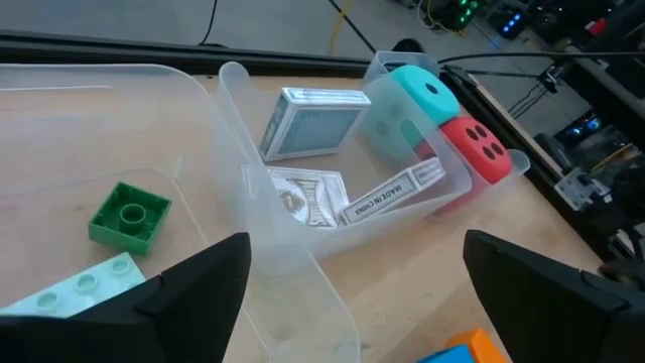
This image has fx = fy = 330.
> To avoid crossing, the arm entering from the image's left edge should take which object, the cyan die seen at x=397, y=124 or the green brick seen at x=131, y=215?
The green brick.
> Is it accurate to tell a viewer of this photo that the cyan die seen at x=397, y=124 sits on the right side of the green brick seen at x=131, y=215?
Yes.
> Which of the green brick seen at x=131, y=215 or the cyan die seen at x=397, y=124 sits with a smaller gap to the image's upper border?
The cyan die.
